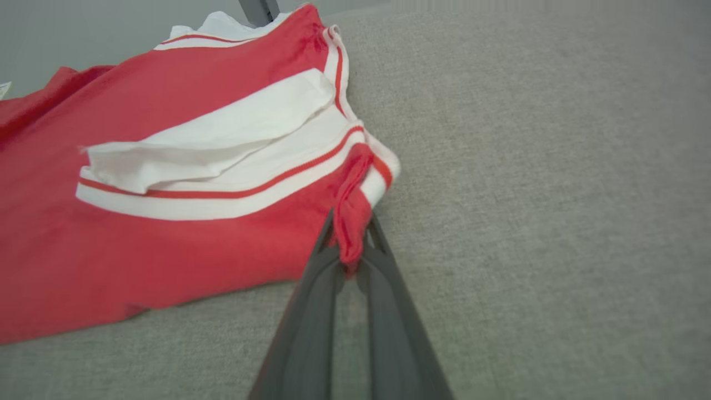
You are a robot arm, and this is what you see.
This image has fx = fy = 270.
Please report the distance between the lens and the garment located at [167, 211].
13.4 centimeters

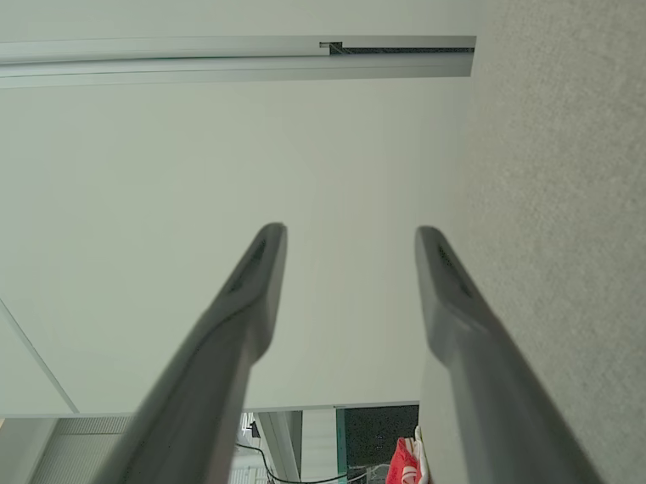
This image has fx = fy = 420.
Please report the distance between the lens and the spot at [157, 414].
6.5 centimeters

